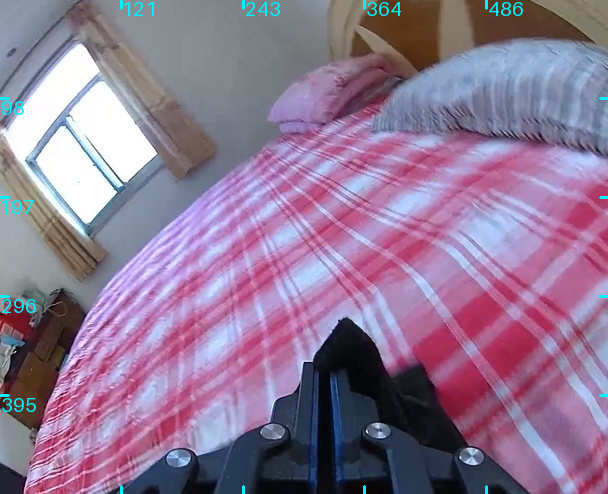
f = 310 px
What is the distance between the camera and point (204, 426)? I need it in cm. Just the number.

27.7

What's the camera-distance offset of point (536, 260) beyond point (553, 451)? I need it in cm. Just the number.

9.0

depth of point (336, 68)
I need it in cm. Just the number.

104.6

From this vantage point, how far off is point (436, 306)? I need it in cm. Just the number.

21.4

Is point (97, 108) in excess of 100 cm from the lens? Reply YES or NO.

YES

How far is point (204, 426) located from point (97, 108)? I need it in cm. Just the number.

263.2

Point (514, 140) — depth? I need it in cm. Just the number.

35.3

